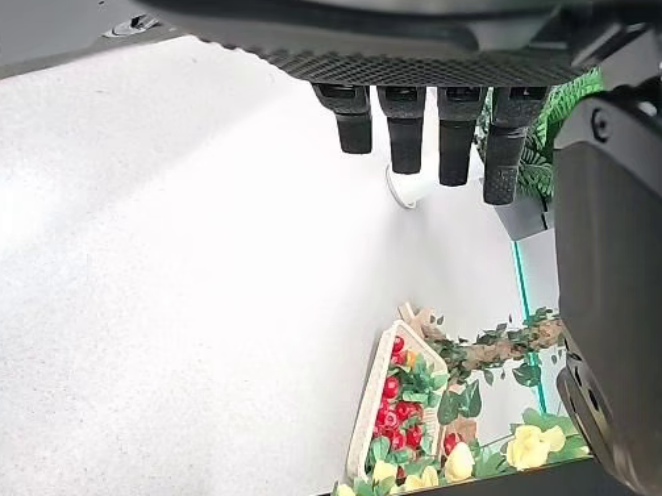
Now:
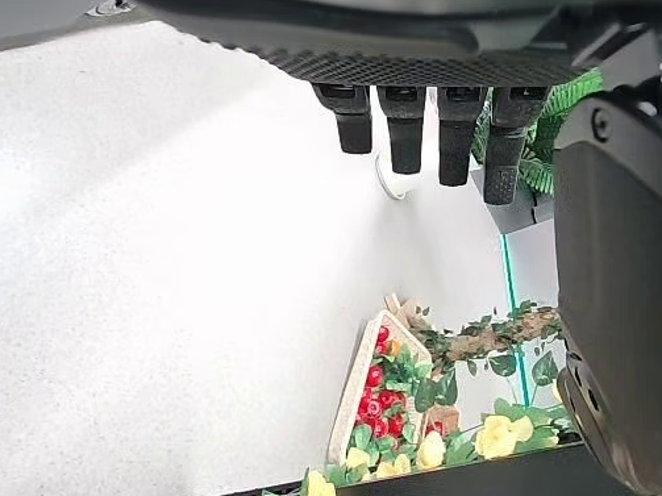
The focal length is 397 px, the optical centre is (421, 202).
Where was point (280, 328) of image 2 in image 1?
[297, 340]
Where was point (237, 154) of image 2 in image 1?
[251, 168]
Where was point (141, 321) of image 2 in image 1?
[161, 336]
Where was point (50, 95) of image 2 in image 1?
[70, 115]
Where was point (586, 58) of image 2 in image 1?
on the gripper
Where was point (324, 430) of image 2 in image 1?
[342, 443]
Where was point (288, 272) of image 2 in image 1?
[303, 284]
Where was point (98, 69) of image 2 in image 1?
[115, 88]
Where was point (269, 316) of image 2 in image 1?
[285, 328]
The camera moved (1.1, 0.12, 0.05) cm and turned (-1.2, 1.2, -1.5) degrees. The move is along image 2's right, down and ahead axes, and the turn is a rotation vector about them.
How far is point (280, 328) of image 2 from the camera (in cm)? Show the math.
Same point in image 1: (297, 340)
Lens distortion: small
Corrected for the turn = (297, 340) rotated by (1.2, -1.2, 1.5) degrees = (285, 328)
Parallax in x = 285 - 280 = 5 px, too small to triangulate
Estimated depth ≈ 102.9 cm
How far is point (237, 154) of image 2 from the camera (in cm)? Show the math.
Same point in image 1: (251, 168)
Lens distortion: small
Corrected for the turn = (251, 168) rotated by (1.2, -1.2, 1.5) degrees = (242, 155)
Parallax in x = 242 - 237 = 5 px, too small to triangulate
Estimated depth ≈ 112.2 cm
